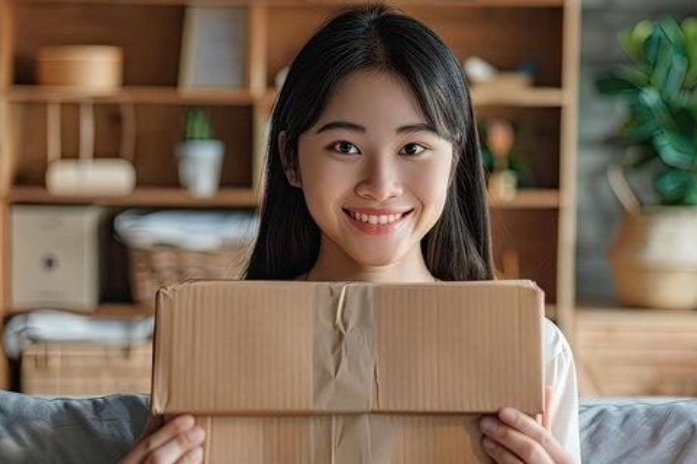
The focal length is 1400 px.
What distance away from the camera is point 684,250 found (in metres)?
4.15

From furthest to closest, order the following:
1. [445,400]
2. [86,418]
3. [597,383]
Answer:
1. [597,383]
2. [86,418]
3. [445,400]

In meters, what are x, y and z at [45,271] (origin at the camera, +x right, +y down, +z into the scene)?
(-0.95, 0.12, 4.38)

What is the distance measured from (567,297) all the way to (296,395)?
3051 mm

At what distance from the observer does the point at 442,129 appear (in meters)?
1.60

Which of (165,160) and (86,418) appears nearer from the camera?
(86,418)

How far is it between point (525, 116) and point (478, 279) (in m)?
2.87

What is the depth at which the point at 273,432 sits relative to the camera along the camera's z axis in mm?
1308

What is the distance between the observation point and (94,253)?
4.41 meters

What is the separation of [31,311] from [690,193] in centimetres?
205

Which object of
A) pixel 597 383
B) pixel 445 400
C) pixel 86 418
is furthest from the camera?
pixel 597 383

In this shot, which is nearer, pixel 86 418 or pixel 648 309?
pixel 86 418

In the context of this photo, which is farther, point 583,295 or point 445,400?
point 583,295

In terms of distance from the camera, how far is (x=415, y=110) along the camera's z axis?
1.59 metres

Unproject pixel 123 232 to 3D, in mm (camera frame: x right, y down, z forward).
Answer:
(-692, 2, 4320)

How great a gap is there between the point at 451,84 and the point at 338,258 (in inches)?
9.8

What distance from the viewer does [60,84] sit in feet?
14.3

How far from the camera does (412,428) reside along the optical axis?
4.31 feet

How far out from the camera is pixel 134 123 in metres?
4.65

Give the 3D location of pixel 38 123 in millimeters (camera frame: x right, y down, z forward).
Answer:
(-1029, -358, 4658)

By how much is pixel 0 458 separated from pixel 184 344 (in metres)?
0.58

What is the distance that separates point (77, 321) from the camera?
4281 mm

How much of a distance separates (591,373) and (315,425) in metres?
2.94
